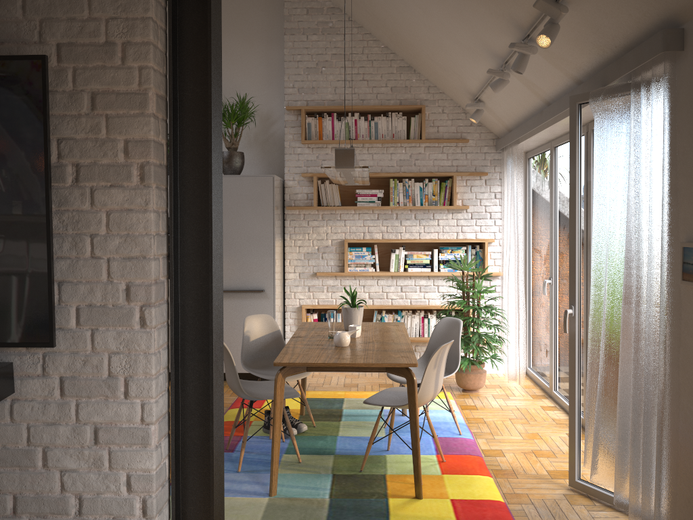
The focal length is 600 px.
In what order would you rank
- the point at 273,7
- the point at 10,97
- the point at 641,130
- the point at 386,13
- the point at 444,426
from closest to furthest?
1. the point at 10,97
2. the point at 641,130
3. the point at 444,426
4. the point at 386,13
5. the point at 273,7

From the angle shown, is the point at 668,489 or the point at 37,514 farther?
the point at 668,489

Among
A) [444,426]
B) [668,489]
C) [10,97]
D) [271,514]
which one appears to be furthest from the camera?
[444,426]

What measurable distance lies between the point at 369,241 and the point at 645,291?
3.47 metres

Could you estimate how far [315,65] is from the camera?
244 inches

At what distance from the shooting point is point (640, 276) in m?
2.89

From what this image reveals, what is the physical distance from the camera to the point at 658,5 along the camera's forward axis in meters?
2.61

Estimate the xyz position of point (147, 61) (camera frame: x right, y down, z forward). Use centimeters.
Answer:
(-59, -51, 178)

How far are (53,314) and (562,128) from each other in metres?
3.96

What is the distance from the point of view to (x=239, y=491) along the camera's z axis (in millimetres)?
3364

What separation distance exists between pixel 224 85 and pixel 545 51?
383 cm

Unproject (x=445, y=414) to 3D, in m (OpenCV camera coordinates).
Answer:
(0.78, 1.42, 4.73)

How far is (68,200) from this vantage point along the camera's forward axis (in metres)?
1.80

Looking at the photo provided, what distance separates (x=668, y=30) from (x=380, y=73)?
3807 millimetres

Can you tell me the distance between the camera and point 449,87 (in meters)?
5.85

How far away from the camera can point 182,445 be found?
1954 millimetres

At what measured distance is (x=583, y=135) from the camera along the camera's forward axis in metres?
3.38

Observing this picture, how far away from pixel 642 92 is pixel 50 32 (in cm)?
256

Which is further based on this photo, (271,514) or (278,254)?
(278,254)

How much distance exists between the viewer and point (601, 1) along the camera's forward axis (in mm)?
2870

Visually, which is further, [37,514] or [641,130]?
[641,130]

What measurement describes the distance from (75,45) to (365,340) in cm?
268

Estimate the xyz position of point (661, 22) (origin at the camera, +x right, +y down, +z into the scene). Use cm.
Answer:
(141, -95, 269)
